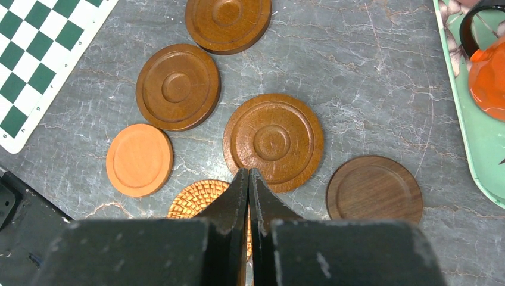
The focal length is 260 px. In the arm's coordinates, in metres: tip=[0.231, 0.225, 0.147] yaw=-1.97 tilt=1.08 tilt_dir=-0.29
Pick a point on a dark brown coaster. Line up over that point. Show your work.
Dark brown coaster: pixel (374, 190)
Going straight down, the gripper lands at: (276, 181)
Error right in the image ~ 0.099 m
Error up in the image ~ -0.010 m
Image right, in the arm's axes = (cos(yaw), sin(yaw)) = (cos(-1.97), sin(-1.97)) = (-0.389, -0.921)
Image up, in the arm's axes = (-sin(yaw), cos(yaw)) = (0.921, -0.389)
Move = error right * image right + error up * image up = 0.099 * (-0.389, -0.921) + (-0.010) * (0.921, -0.389) = (-0.048, -0.087) m
Target = tip + move = (0.231, 0.225) + (-0.048, -0.087) = (0.183, 0.138) m
Distance to move = sqrt((-0.048)**2 + (-0.087)**2) = 0.099 m
Lined up before moving (within 0.02 m)? 0.099 >= 0.02, so no
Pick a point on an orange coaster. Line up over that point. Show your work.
Orange coaster: pixel (139, 161)
Going straight down, the gripper lands at: (276, 181)
Error right in the image ~ -0.165 m
Error up in the image ~ 0.027 m
Image right, in the arm's axes = (cos(yaw), sin(yaw)) = (cos(-1.97), sin(-1.97)) = (-0.389, -0.921)
Image up, in the arm's axes = (-sin(yaw), cos(yaw)) = (0.921, -0.389)
Move = error right * image right + error up * image up = -0.165 * (-0.389, -0.921) + 0.027 * (0.921, -0.389) = (0.089, 0.141) m
Target = tip + move = (0.231, 0.225) + (0.089, 0.141) = (0.320, 0.366) m
Distance to move = sqrt(0.089**2 + 0.141**2) = 0.167 m
Lined up before moving (within 0.02 m)? 0.167 >= 0.02, so no
